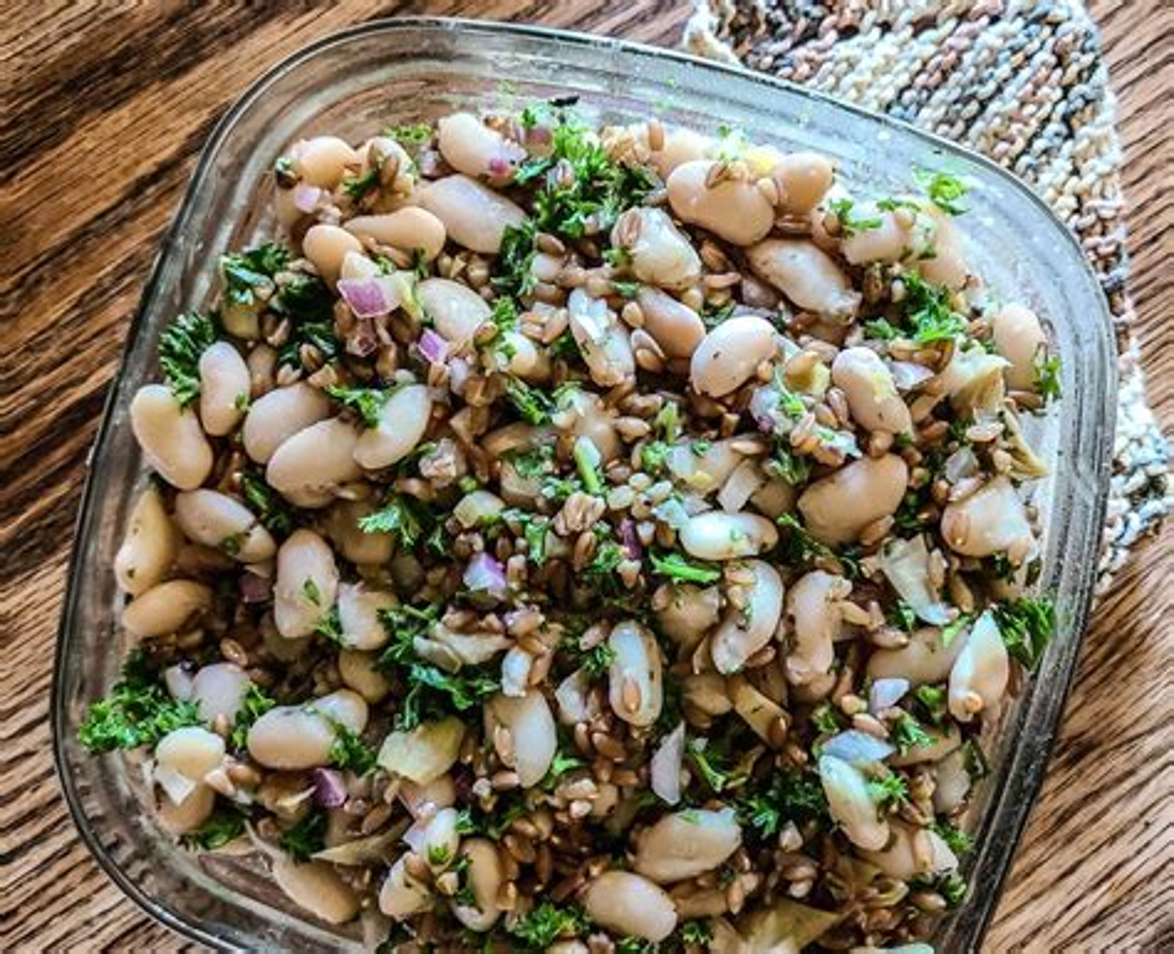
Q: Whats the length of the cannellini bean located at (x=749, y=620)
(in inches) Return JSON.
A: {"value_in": 0.7}
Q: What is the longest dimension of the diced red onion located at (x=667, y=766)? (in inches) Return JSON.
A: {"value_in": 0.5}
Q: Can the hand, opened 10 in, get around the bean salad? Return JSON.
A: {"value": true}
